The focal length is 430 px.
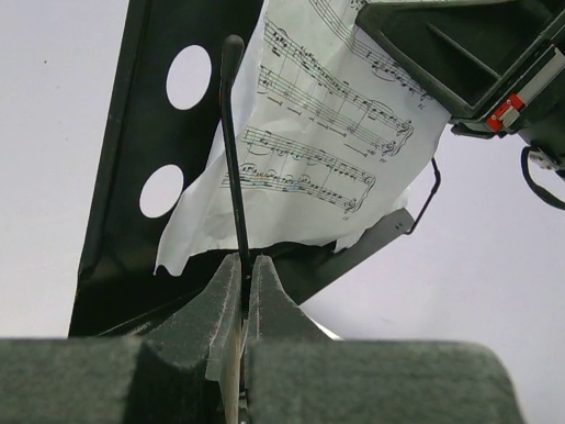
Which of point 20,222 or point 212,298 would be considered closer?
point 212,298

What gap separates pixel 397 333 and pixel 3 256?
747mm

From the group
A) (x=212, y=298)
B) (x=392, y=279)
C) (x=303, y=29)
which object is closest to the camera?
(x=212, y=298)

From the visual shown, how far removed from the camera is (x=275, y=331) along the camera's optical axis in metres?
0.083

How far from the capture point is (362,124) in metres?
0.255

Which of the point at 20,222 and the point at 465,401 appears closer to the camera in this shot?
the point at 465,401

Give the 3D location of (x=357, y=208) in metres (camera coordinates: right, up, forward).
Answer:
(0.049, 0.003, 0.288)

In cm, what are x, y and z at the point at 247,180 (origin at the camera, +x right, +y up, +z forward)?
(-1.9, 1.7, 23.4)

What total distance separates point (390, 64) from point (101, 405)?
0.245m

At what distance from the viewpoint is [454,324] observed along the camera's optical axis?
85.3cm

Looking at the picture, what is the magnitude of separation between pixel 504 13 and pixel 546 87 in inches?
1.78

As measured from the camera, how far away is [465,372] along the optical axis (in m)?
0.032

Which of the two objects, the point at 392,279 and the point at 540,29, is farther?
the point at 392,279

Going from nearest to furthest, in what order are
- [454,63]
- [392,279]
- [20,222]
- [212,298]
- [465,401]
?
[465,401]
[212,298]
[454,63]
[20,222]
[392,279]

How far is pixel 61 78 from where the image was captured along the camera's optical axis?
506 millimetres

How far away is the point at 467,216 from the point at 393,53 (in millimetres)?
655

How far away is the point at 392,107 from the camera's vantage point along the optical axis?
0.253m

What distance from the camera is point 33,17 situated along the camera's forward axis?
463 millimetres

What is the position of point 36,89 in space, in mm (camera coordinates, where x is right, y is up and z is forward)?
(-288, 143, 490)

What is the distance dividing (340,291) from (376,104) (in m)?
0.796

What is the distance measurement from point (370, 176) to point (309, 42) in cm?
9.7

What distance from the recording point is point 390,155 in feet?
0.886

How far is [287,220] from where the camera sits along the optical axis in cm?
27.0
